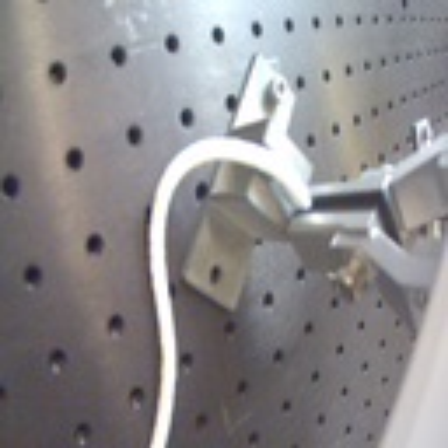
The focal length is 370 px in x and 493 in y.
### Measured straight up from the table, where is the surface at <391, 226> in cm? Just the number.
7.3

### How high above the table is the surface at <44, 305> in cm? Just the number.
0.0

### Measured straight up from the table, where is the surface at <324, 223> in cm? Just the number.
5.6

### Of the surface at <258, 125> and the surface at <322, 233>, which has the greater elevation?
surface at <322, 233>

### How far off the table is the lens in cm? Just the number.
13.3

